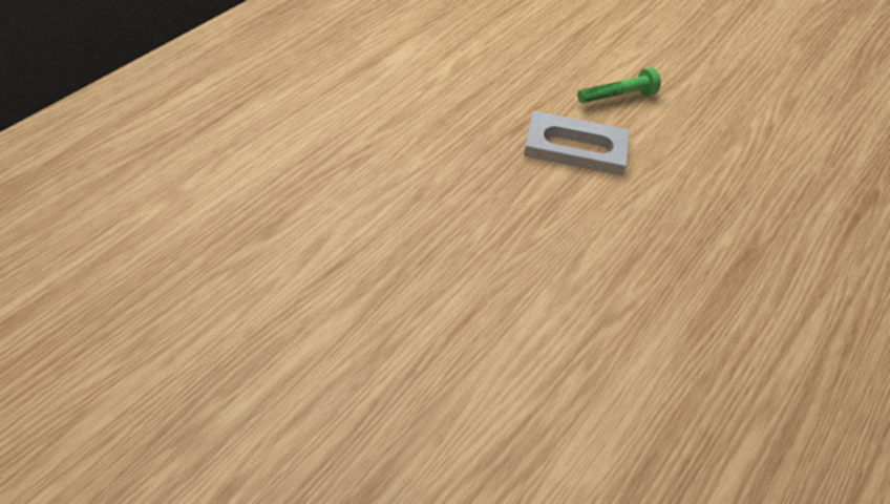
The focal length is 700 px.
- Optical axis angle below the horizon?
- About 52°
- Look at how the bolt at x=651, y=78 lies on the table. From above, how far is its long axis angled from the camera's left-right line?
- About 21°
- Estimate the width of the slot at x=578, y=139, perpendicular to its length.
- About 0.021 metres
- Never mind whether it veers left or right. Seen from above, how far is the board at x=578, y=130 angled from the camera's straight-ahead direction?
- About 82°
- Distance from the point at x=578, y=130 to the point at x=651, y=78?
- About 0.090 metres
